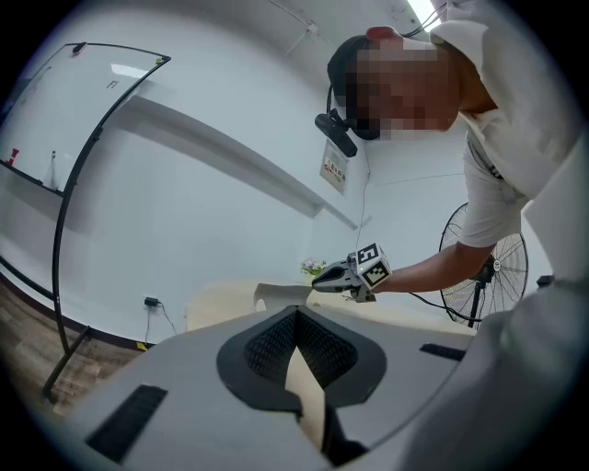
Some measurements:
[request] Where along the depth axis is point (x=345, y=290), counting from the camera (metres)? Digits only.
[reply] 0.317
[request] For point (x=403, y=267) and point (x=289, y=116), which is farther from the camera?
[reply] point (x=403, y=267)
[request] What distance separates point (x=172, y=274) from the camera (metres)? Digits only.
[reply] 0.654
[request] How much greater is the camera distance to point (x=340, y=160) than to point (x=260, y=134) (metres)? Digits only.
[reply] 0.664
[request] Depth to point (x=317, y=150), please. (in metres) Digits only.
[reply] 1.210
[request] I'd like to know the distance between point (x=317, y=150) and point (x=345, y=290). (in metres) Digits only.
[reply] 1.312
